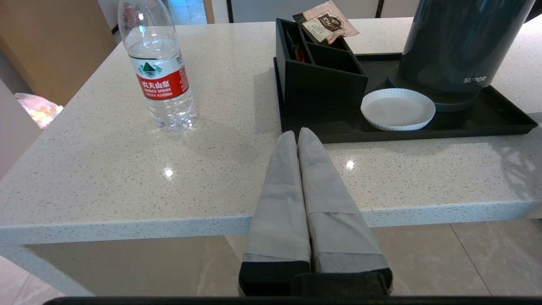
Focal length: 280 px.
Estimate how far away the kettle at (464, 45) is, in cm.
38.3
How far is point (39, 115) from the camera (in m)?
1.383
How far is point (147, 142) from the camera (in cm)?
39.3
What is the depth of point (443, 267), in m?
1.140
